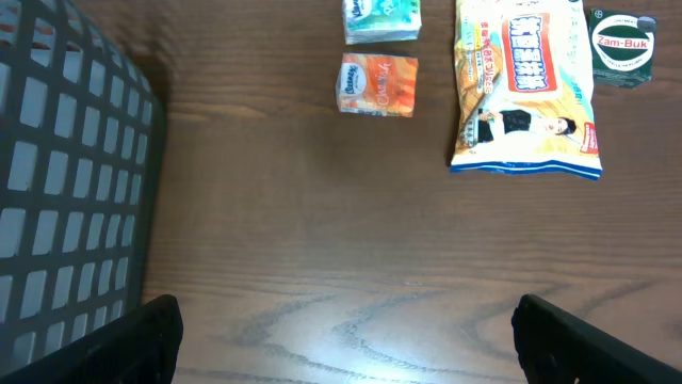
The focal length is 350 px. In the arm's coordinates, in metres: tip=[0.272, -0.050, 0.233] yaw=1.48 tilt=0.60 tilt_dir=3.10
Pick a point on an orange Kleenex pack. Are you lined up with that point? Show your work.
Orange Kleenex pack: at (377, 76)
Going straight down, the gripper lands at: (349, 263)
Offset right in the picture ≈ 0.025 m
Offset up in the picture ≈ 0.174 m
Picture right, in the arm's axes = (cos(yaw), sin(yaw)) = (cos(1.48), sin(1.48)) = (0.091, 0.996)
Picture up, in the arm's axes = (-sin(yaw), cos(yaw)) = (-0.996, 0.091)
Move = offset right × picture right + offset up × picture up = 0.025 × (0.091, 0.996) + 0.174 × (-0.996, 0.091) = (-0.171, 0.041) m
New position = tip + move = (0.272, -0.050) + (-0.171, 0.041) = (0.101, -0.009) m
Distance to move = √((-0.171)² + 0.041²) = 0.176 m
Lined up (within 0.02 m)? 0.176 ≥ 0.02, so no
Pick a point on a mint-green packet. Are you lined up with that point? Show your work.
Mint-green packet: at (379, 20)
Going straight down, the gripper lands at: (349, 263)
Offset right in the picture ≈ 0.027 m
Offset up in the picture ≈ 0.229 m
Picture right, in the arm's axes = (cos(yaw), sin(yaw)) = (cos(1.48), sin(1.48)) = (0.091, 0.996)
Picture up, in the arm's axes = (-sin(yaw), cos(yaw)) = (-0.996, 0.091)
Move = offset right × picture right + offset up × picture up = 0.027 × (0.091, 0.996) + 0.229 × (-0.996, 0.091) = (-0.226, 0.048) m
New position = tip + move = (0.272, -0.050) + (-0.226, 0.048) = (0.046, -0.002) m
Distance to move = √((-0.226)² + 0.048²) = 0.231 m
Lined up (within 0.02 m)? 0.231 ≥ 0.02, so no
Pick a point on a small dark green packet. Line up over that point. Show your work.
Small dark green packet: at (621, 31)
Going straight down, the gripper lands at: (349, 263)
Offset right in the picture ≈ 0.254 m
Offset up in the picture ≈ 0.219 m
Picture right, in the arm's axes = (cos(yaw), sin(yaw)) = (cos(1.48), sin(1.48)) = (0.091, 0.996)
Picture up, in the arm's axes = (-sin(yaw), cos(yaw)) = (-0.996, 0.091)
Move = offset right × picture right + offset up × picture up = 0.254 × (0.091, 0.996) + 0.219 × (-0.996, 0.091) = (-0.195, 0.273) m
New position = tip + move = (0.272, -0.050) + (-0.195, 0.273) = (0.077, 0.223) m
Distance to move = √((-0.195)² + 0.273²) = 0.335 m
Already lined up (within 0.02 m)? 0.335 ≥ 0.02, so no
